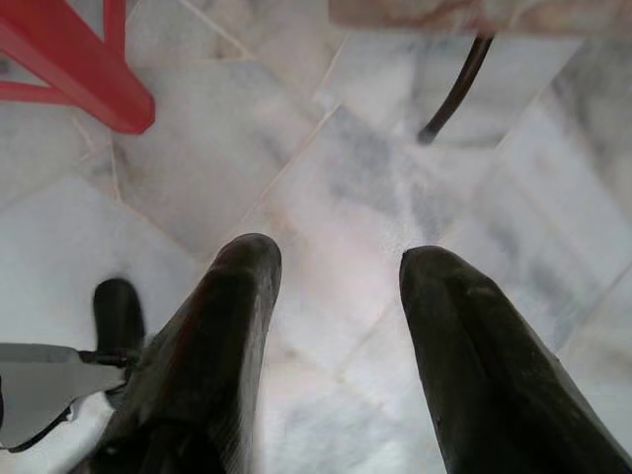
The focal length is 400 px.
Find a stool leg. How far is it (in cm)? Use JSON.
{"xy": [44, 35], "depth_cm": 39.4}
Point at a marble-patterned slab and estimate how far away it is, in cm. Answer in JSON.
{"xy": [229, 127], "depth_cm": 64.4}
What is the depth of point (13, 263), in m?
0.614
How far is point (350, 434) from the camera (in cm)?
65.6
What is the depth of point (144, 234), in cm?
62.9
